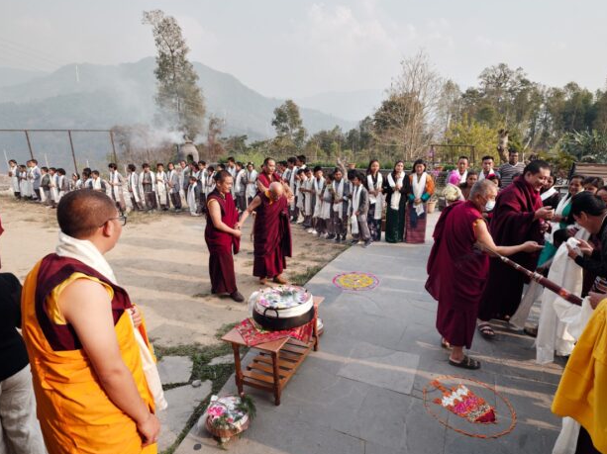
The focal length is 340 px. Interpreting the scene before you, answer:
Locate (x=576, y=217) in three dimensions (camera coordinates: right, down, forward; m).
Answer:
(2.43, -0.09, 3.02)

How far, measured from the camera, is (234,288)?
17.8ft

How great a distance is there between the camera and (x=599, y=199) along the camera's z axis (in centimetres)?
290

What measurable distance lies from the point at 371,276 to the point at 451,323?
8.42 feet

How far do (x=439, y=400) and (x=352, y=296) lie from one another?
2285 millimetres

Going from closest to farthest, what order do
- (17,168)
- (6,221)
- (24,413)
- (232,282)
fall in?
(24,413), (232,282), (6,221), (17,168)

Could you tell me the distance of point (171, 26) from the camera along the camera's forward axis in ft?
101

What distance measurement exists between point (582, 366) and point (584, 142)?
23.1 m

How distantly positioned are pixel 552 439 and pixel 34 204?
59.5ft

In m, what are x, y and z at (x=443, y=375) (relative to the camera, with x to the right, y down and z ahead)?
(1.40, 1.49, 3.40)

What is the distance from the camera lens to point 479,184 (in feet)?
10.6

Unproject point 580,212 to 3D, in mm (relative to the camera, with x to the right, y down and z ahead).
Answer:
(2410, -128, 2951)

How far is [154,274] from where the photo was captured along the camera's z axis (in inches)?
264

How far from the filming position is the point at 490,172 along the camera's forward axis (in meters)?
6.90

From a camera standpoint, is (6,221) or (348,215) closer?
(348,215)

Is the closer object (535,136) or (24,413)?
(24,413)

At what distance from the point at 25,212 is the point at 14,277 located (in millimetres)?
14146

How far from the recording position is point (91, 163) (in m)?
42.8

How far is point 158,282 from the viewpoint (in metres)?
6.30

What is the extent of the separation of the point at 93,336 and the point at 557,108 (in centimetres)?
4835

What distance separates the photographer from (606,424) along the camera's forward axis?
163 cm

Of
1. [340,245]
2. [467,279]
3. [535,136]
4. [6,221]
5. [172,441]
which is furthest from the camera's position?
[535,136]

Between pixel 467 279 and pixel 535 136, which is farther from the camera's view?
pixel 535 136
